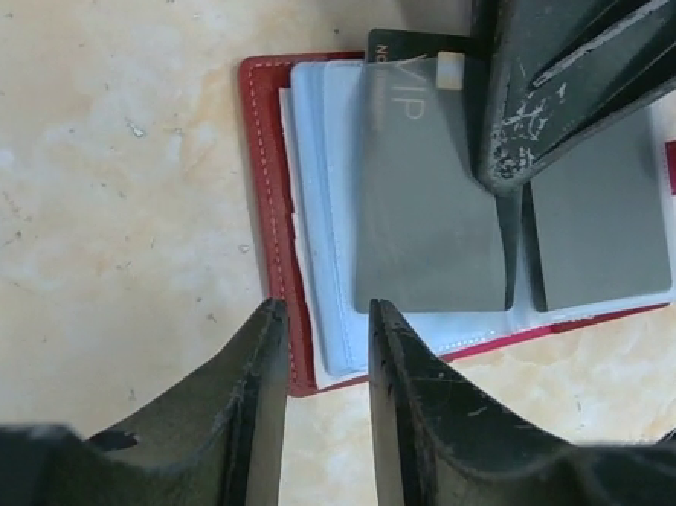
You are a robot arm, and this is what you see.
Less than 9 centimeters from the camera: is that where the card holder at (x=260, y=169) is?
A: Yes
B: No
B
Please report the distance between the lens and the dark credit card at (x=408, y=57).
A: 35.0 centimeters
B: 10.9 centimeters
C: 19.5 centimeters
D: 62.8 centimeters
C
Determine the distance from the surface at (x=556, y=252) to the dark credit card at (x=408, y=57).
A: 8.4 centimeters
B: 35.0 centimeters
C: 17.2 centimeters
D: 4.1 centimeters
A
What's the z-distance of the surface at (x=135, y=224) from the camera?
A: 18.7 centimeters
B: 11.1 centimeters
A
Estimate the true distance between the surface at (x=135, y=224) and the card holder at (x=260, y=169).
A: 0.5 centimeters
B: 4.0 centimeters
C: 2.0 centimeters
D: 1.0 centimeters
B
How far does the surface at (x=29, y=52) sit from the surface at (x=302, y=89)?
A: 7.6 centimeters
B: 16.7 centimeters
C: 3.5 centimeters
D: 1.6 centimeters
A
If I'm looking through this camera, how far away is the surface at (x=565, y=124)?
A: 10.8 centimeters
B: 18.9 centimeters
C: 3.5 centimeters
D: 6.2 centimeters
B
